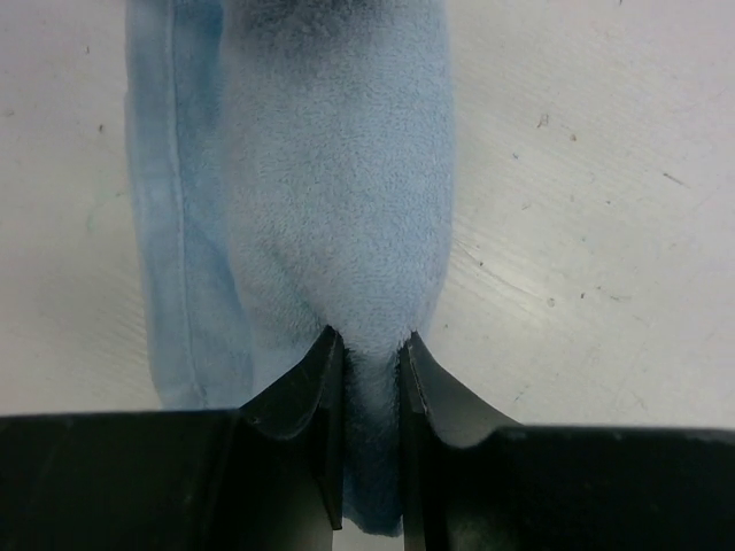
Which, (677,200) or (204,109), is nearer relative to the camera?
(204,109)

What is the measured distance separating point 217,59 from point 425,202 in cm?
9.6

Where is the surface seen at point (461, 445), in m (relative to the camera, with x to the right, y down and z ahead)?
(0.009, 0.016, 0.045)

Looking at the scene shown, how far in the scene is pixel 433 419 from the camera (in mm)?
75

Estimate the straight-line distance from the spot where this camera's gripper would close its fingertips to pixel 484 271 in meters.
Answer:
0.066

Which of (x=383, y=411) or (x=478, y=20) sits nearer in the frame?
(x=383, y=411)

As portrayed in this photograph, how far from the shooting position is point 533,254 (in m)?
0.191

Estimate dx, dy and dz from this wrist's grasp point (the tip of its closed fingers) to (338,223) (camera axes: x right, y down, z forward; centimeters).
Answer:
(-1.1, -3.7, -0.6)

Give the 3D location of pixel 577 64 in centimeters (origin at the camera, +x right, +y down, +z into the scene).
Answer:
(8.7, -9.5, 19.5)

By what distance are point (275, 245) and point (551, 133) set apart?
0.420ft

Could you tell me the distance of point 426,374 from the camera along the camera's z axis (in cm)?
10.0

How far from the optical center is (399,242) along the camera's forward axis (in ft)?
0.470

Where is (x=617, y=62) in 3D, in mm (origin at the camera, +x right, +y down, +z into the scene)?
(105, -97, 196)

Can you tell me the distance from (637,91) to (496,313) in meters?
0.117

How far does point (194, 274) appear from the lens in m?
0.177

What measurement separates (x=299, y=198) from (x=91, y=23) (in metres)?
0.127

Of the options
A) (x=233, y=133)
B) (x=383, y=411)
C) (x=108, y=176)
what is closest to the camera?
(x=383, y=411)

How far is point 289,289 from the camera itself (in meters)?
0.150

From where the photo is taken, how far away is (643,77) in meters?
0.196

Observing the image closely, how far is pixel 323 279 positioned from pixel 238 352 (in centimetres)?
5.5

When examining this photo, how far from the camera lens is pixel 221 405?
0.584 feet

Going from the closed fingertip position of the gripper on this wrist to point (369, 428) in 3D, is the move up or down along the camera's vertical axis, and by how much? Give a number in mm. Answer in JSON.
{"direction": "down", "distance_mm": 23}

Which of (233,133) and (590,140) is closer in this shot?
(233,133)

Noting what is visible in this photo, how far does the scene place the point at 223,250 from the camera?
0.172 metres

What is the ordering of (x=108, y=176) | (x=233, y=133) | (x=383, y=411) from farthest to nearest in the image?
(x=108, y=176)
(x=233, y=133)
(x=383, y=411)

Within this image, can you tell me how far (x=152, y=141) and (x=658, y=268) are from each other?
0.219m

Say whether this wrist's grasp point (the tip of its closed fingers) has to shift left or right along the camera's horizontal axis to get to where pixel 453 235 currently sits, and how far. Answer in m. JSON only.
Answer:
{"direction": "right", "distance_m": 0.032}
